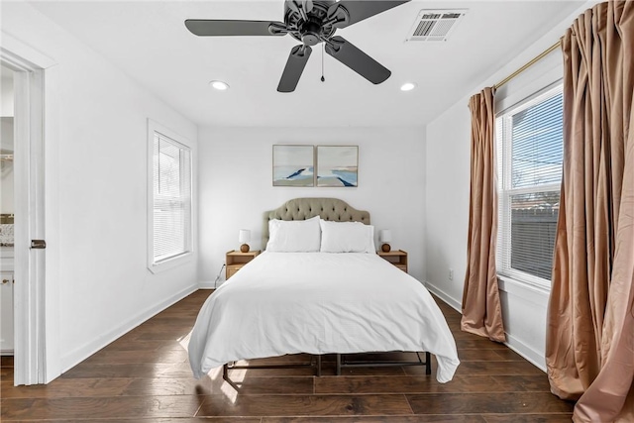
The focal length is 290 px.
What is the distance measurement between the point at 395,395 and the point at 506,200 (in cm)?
193

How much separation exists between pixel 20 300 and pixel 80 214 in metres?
0.68

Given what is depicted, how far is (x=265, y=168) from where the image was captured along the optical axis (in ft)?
14.2

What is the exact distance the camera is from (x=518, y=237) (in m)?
2.52

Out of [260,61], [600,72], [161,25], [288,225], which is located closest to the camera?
[600,72]

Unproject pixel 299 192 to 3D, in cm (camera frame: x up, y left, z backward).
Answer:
(28, 26, -434)

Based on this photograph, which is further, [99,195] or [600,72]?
[99,195]

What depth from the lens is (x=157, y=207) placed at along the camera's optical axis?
137 inches

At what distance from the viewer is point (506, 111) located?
2551 millimetres

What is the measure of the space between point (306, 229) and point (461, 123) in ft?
7.26

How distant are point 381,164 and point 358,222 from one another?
1009mm

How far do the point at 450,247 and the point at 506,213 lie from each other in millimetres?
1044

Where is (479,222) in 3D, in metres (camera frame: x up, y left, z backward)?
(-0.10, -1.53, -2.72)

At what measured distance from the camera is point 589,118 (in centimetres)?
170

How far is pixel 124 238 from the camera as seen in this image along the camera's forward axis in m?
2.78

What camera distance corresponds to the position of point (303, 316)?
6.32 ft

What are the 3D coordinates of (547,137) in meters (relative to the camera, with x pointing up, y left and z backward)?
(0.56, -1.75, -2.20)

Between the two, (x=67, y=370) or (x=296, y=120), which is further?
(x=296, y=120)

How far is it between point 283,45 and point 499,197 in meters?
2.30

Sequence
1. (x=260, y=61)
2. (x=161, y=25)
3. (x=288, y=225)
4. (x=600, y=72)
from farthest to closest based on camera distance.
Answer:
(x=288, y=225) → (x=260, y=61) → (x=161, y=25) → (x=600, y=72)

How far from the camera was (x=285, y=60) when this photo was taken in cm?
245

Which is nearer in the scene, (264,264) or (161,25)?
(161,25)

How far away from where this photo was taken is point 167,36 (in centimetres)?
213
